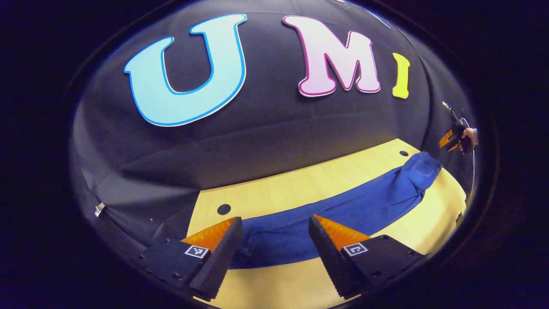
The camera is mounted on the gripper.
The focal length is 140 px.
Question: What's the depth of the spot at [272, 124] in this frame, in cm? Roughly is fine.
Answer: 34

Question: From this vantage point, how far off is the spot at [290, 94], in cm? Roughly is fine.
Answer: 29

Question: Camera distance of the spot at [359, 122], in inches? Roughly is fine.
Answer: 16

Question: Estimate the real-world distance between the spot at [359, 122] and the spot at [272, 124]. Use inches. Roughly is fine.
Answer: 12

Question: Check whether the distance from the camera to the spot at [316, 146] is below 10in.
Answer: no

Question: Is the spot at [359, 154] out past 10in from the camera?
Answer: yes

